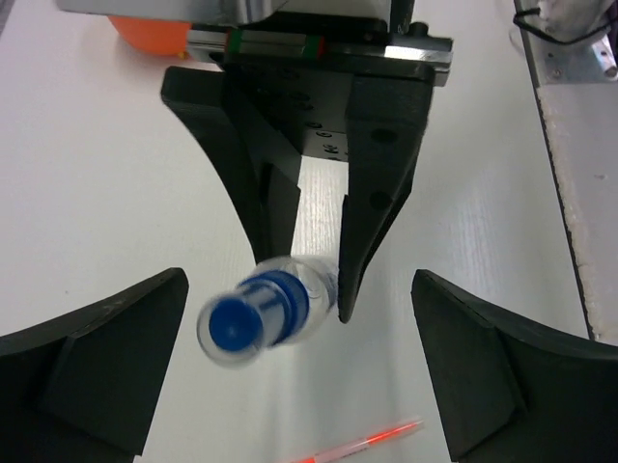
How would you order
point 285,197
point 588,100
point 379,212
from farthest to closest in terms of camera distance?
point 588,100 → point 285,197 → point 379,212

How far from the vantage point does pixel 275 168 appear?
164mm

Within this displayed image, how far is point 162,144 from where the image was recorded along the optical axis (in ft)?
1.439

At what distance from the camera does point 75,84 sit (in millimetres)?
477

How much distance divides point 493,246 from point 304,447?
260 mm

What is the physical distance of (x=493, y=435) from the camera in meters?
0.085

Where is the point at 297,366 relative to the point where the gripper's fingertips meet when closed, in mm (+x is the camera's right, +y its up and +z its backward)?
(-7, -103, -198)

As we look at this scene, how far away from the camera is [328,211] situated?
398 mm

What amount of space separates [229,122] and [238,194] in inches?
1.54

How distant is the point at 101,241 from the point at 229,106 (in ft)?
1.142

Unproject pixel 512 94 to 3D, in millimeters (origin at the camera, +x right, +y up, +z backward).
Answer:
(233, 166, -434)

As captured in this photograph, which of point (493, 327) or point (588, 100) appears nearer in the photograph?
point (493, 327)

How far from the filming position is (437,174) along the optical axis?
1.329 ft

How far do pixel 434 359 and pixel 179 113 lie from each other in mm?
116

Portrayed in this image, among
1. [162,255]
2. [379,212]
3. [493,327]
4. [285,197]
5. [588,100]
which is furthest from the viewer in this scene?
[588,100]

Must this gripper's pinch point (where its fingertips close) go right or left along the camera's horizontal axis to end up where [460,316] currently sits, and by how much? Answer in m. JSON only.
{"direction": "right", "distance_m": 0.046}

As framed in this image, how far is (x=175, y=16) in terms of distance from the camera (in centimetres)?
8.3

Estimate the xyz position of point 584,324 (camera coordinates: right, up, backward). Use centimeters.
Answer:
(25.2, -8.2, -34.4)

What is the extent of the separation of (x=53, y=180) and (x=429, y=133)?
17.03 inches

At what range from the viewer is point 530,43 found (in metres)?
0.455

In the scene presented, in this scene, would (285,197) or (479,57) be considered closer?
(285,197)

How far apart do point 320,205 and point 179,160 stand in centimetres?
17.2

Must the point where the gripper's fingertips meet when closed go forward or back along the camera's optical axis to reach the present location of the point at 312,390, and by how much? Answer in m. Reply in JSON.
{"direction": "forward", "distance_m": 0.190}

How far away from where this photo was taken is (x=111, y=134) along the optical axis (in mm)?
448

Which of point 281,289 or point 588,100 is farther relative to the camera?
point 588,100

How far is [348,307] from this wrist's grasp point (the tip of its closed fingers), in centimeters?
3.9

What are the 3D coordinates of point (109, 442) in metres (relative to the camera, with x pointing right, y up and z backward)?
(-0.052, -0.053, -0.096)
